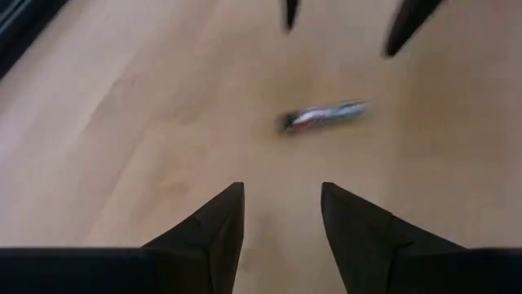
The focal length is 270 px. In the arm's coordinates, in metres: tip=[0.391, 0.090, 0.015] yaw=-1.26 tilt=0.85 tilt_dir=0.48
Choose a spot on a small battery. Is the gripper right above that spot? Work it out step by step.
Small battery: pixel (314, 118)
Where the gripper would land: (292, 208)
Gap right in the picture ≈ 0.014 m
Gap up in the picture ≈ 0.048 m
Picture right, in the arm's axes = (cos(yaw), sin(yaw)) = (cos(-1.26), sin(-1.26)) = (0.306, -0.952)
Picture up, in the arm's axes = (-sin(yaw), cos(yaw)) = (0.952, 0.306)
Move = gap right * picture right + gap up * picture up = 0.014 * (0.306, -0.952) + 0.048 * (0.952, 0.306) = (0.050, 0.001) m
Goal = tip + move = (0.391, 0.090) + (0.050, 0.001) = (0.441, 0.091) m
Length of the move = sqrt(0.050^2 + 0.001^2) = 0.050 m
Lined up (within 0.02 m)? 0.050 >= 0.02, so no
